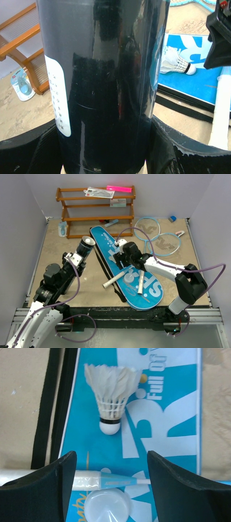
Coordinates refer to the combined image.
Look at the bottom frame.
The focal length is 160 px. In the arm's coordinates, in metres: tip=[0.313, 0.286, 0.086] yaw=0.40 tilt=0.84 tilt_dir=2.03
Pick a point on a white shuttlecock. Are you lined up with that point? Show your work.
White shuttlecock: pixel (112, 395)
Spot straight below the gripper: (115, 445)
Gap right in the image ~ -0.002 m
Gap up in the image ~ 0.059 m
Image right, in the arm's axes = (cos(yaw), sin(yaw)) = (cos(0.40), sin(0.40)) = (0.921, 0.389)
Image up, in the arm's axes = (-sin(yaw), cos(yaw)) = (-0.389, 0.921)
Move = gap right * image right + gap up * image up = -0.002 * (0.921, 0.389) + 0.059 * (-0.389, 0.921) = (-0.025, 0.054) m
Target = tip + move = (0.313, 0.286) + (-0.025, 0.054) = (0.288, 0.340) m
Length of the move = sqrt((-0.025)**2 + 0.054**2) = 0.060 m
Lined up (within 0.02 m)? 0.060 >= 0.02, so no
